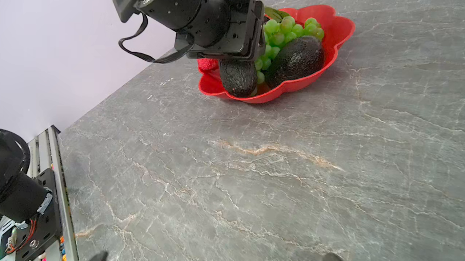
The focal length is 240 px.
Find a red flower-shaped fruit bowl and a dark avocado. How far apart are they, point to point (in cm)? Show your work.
Red flower-shaped fruit bowl: pixel (339, 27), depth: about 37.1 cm
Dark avocado: pixel (298, 60), depth: about 34.3 cm
Gap in the image plane: about 9.1 cm
Depth gap = 37.1 - 34.3 = 2.8 cm
Total distance = sqrt(gap in the image plane^2 + depth gap^2) = sqrt(9.1^2 + 2.8^2) = 9.5 cm
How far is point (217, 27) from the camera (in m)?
0.27
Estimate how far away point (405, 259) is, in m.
0.19
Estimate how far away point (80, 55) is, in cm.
67.1
